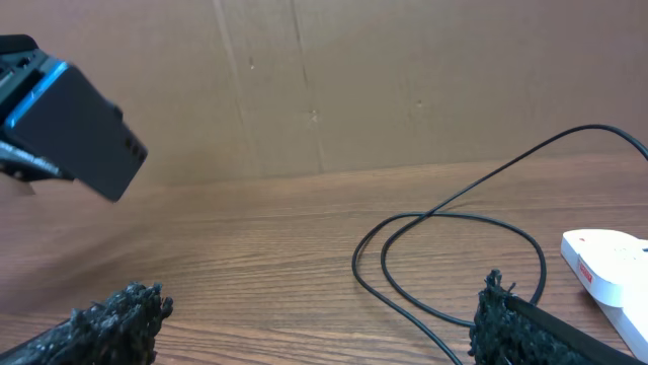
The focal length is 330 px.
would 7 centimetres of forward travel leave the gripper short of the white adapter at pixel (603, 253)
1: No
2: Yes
2
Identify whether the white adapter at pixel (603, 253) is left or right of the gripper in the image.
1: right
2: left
1
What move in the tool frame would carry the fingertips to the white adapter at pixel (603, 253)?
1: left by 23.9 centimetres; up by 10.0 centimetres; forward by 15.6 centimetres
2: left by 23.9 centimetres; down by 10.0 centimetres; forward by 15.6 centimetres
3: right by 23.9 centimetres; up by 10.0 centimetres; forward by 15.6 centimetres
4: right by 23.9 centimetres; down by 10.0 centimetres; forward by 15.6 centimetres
4
